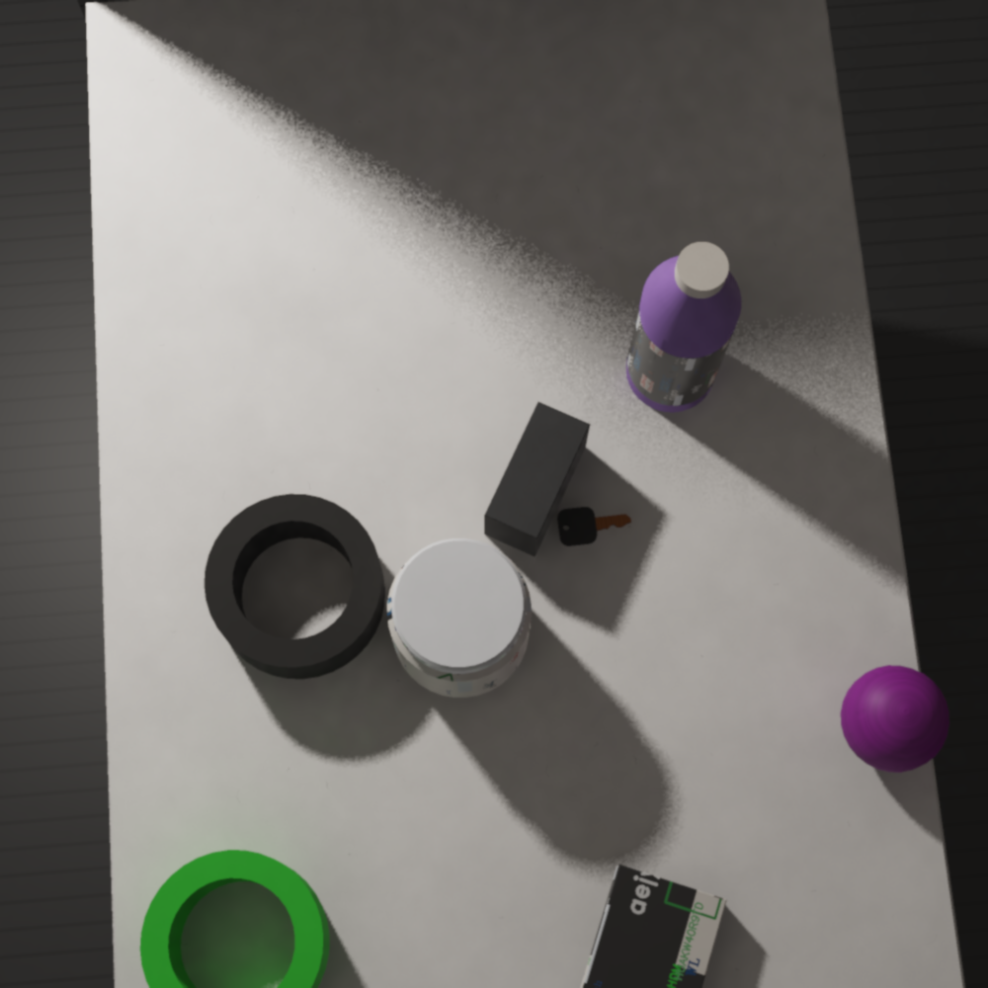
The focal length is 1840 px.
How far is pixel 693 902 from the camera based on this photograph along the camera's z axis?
3.699 feet

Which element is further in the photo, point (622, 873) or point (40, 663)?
point (40, 663)

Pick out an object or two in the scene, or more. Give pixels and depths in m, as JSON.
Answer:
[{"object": "ball", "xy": [894, 718], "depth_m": 1.116}, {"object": "jar", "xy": [459, 617], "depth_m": 1.101}]

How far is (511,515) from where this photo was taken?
45.66 inches

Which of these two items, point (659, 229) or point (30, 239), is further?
point (30, 239)

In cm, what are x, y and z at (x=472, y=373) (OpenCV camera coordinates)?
(-1.4, -8.1, 123.9)

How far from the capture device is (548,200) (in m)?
1.27

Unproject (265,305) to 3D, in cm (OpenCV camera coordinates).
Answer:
(-15.6, -12.8, 125.1)

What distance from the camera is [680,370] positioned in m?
1.15

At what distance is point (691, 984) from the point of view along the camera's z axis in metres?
1.11

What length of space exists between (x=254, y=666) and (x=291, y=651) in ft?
0.17

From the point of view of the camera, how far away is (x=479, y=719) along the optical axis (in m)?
1.18

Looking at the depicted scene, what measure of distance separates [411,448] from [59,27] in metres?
1.16

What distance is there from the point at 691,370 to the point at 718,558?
13.6 centimetres

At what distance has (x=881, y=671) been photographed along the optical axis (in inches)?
44.87

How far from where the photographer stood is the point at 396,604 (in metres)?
1.10

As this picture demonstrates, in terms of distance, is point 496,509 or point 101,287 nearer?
point 496,509

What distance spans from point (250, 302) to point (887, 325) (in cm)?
102.6
